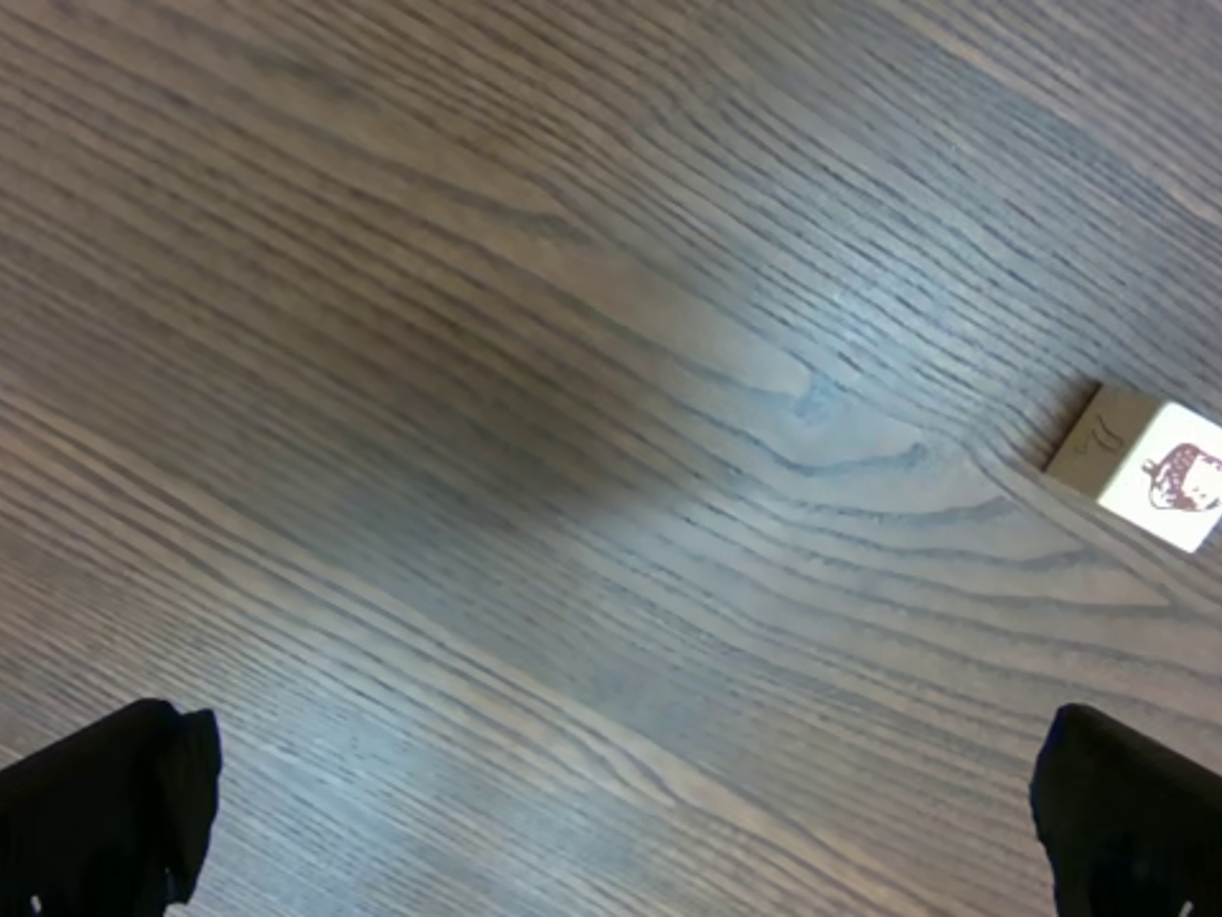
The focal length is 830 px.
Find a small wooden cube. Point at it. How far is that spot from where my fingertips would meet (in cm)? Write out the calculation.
Where the fingertips would meet: pixel (584, 753), depth ≈ 9.5 cm
Small wooden cube: pixel (1154, 459), depth ≈ 20.6 cm
Ahead = object depth - fingertip depth = 20.6 - 9.5 = 11.1 cm
Right of the fingertips ≈ 14.2 cm
Down from the fingertips ≈ -3.4 cm
Straight-line distance = √(ahead² + right² + down²) = √(11.1² + 14.2² + (-3.4)²) = 18.3 cm
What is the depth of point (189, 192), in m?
0.224
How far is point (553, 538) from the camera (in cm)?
24.5
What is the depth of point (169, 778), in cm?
9.0
